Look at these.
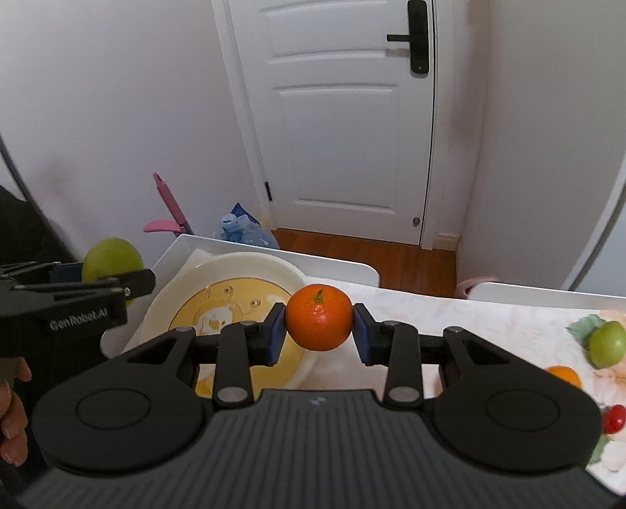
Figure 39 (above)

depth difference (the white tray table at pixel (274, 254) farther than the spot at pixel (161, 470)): 11.9 inches.
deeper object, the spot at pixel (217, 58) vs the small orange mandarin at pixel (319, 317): The spot at pixel (217, 58).
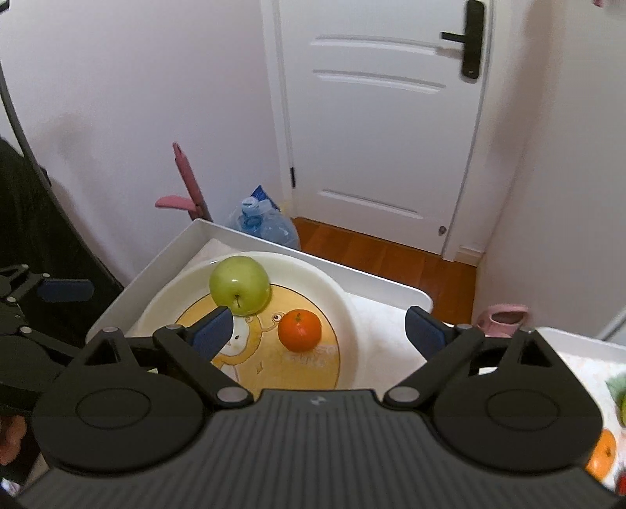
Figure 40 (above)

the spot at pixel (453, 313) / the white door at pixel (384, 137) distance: 30.0 inches.
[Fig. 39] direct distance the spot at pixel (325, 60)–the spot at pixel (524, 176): 30.7 inches.
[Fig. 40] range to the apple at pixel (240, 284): 9.2 inches.
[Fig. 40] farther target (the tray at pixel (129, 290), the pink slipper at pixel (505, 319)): The pink slipper.
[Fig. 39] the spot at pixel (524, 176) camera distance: 20.3 inches.
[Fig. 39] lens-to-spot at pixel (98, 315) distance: 4.1 inches.
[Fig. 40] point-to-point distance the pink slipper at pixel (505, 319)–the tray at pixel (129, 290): 27.1 inches.
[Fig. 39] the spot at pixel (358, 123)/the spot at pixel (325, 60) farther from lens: The spot at pixel (358, 123).
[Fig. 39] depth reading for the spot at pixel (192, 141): 37.4 inches.
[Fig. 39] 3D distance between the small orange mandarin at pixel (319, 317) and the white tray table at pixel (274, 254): 8.5 inches.
